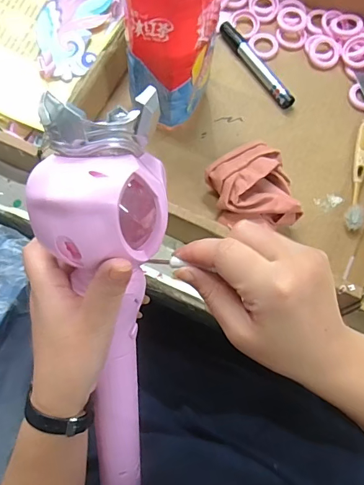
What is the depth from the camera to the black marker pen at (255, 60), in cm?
49.4
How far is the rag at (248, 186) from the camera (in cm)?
43.3
